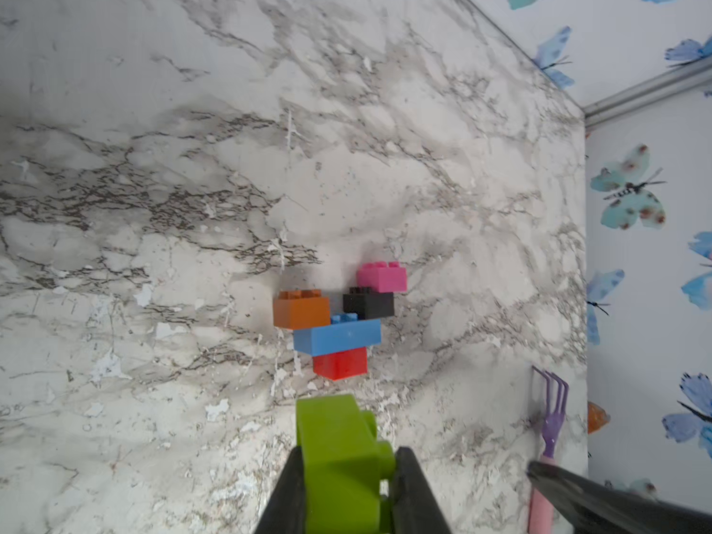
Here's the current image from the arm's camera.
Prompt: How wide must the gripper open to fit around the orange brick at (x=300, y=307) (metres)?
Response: 0.026 metres

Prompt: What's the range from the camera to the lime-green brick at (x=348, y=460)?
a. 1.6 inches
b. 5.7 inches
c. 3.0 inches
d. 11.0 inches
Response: c.

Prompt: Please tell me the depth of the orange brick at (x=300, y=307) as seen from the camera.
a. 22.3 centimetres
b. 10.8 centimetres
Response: a.

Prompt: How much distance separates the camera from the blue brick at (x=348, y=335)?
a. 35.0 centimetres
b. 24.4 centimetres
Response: b.

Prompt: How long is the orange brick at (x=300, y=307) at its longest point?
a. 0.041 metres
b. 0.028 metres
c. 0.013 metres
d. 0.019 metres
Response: a.

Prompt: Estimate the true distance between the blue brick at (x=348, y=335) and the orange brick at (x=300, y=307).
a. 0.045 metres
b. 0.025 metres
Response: a.

